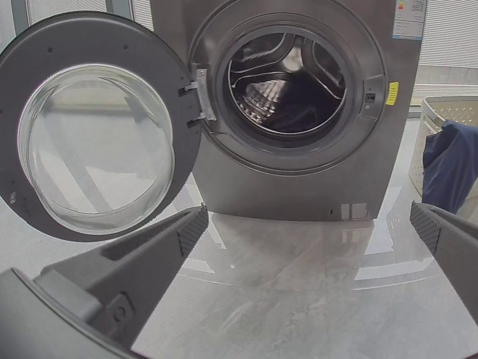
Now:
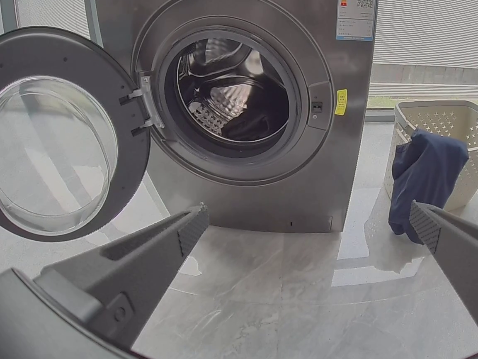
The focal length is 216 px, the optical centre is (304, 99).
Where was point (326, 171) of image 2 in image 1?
[371, 158]
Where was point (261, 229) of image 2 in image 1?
[301, 219]
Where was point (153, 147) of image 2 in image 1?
[203, 140]
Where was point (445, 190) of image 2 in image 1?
[472, 175]
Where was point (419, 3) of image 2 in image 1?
[436, 5]
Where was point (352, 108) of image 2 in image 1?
[400, 99]
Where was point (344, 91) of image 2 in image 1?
[396, 84]
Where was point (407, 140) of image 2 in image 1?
[437, 131]
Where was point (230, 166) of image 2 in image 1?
[281, 156]
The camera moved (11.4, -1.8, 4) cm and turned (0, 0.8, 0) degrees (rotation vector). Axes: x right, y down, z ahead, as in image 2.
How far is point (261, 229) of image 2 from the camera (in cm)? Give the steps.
In image 1: (301, 219)
Lens distortion: too large to triangulate
Depth by eye ~ 60.7 cm
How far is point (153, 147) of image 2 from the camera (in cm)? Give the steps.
In image 1: (203, 140)
Lens distortion: too large to triangulate
Depth by eye ~ 48.1 cm
